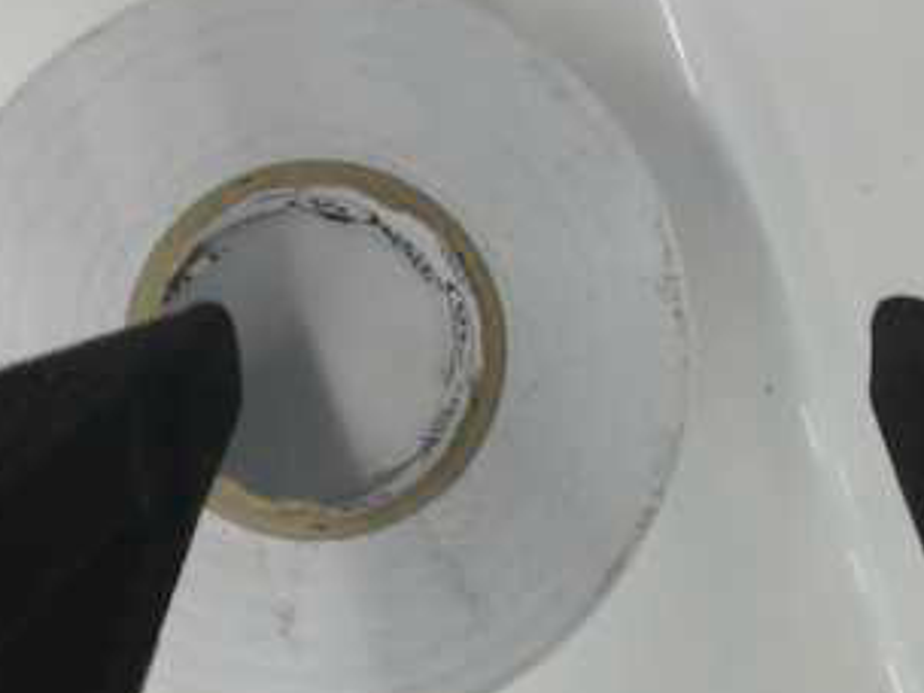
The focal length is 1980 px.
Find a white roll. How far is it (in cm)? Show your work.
Location: (424, 223)
Edge pixels: (105, 25), (548, 646)
Apparent size = √((548 - 105)² + (646 - 25)²) = 763 px
True size ≈ 7.5 cm
Distance = focal length · true size / apparent size = 1980 · 7.5 / 763 = 19.5 cm
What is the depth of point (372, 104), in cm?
20.0
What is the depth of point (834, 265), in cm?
22.2
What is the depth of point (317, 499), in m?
0.204
